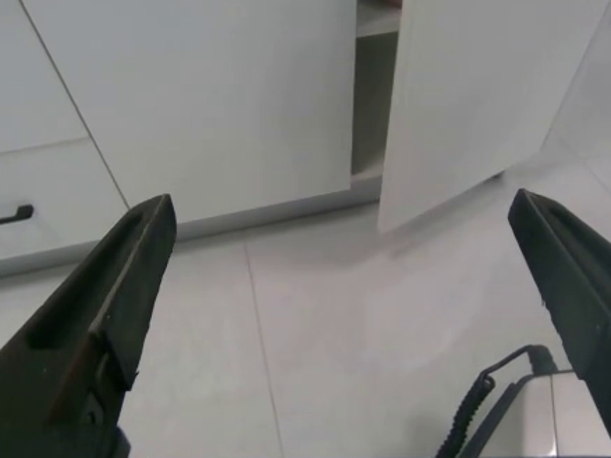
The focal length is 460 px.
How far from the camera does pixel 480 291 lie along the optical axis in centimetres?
82.3

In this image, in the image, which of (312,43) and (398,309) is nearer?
(312,43)

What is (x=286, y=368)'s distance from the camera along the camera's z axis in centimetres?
73.9

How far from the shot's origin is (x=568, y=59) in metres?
0.718

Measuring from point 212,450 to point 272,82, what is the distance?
0.535 metres

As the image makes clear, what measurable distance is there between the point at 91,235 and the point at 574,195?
3.183 ft

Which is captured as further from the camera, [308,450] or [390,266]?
[390,266]

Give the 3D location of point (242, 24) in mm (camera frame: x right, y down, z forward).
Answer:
(-78, -253, 559)

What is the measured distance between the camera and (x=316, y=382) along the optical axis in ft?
2.368

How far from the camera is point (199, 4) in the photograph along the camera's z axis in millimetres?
530

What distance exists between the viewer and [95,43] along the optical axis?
53.5 centimetres

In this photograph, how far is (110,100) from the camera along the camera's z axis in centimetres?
59.3

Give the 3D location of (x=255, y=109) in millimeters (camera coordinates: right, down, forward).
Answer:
(-73, -173, 655)

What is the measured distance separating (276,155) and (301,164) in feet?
0.166

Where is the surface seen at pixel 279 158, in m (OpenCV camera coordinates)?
(-0.044, -0.115, 0.734)

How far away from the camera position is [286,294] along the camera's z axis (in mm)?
827

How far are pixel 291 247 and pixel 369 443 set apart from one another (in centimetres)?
38.2

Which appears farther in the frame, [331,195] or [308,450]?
[331,195]

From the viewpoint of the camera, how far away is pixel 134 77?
1.893 feet

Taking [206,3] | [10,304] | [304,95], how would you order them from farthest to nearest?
[10,304] → [304,95] → [206,3]

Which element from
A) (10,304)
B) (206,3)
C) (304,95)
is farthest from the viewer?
(10,304)

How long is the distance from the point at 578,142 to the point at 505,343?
23.56 inches

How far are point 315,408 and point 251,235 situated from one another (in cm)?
36.0
